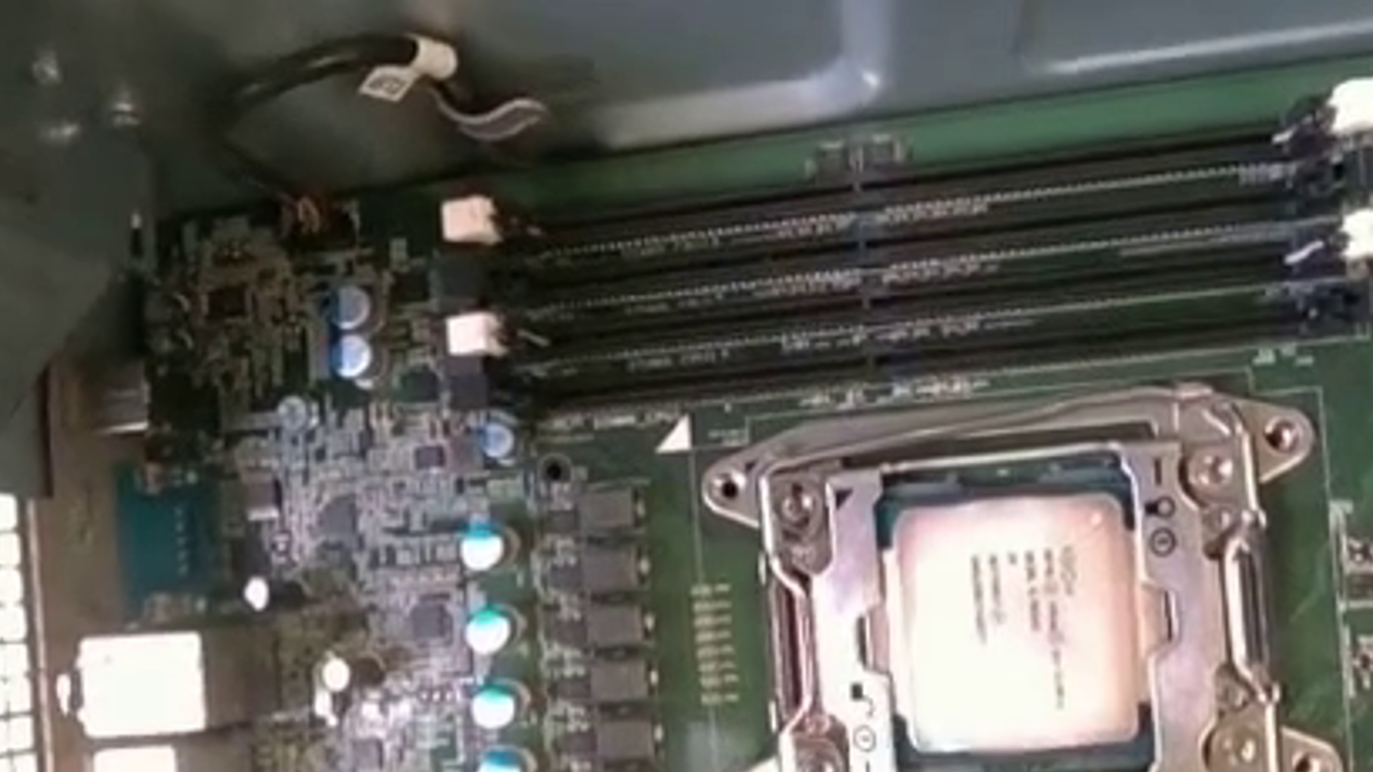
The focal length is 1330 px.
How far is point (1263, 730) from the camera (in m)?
0.218
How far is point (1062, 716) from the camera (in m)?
0.222
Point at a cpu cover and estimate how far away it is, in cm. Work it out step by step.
Location: (1220, 639)
Opposite edges: (769, 646), (1261, 604)
Apparent size = √((1261 − 769)² + (646 − 604)²) = 494 px
Physical size ≈ 8.2 cm
Distance from the camera = focal length × physical size / apparent size = 1330 × 8.2 / 494 = 22.1 cm
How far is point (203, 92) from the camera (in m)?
0.204
